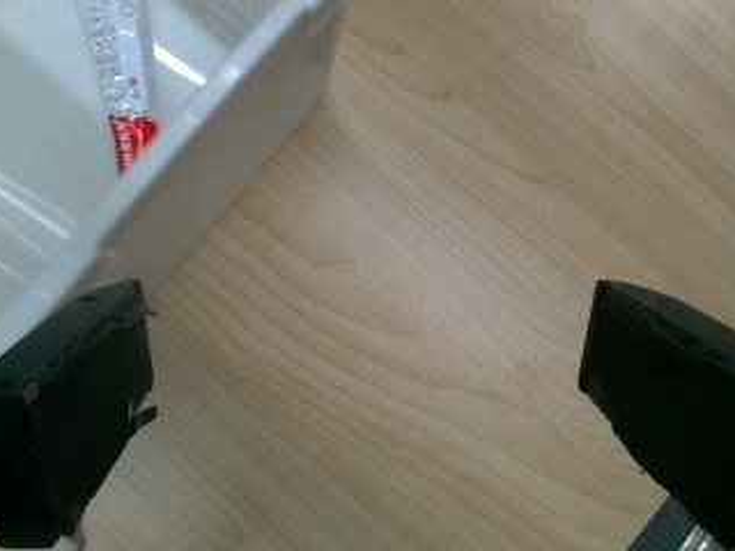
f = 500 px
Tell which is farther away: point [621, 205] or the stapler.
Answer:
I can't answer that: there isn't a stapler in the photo.
Find the distance between the tube and the camera. I need it in centimetres.
Answer:
The image puts the tube at a depth of 22.1 cm.
If you measured straight from point [58, 164] to point [345, 389] with a ruler, what would you get in centimetres?
Answer:
Straight-line distance, point [58, 164] to point [345, 389]: 17.0 cm.
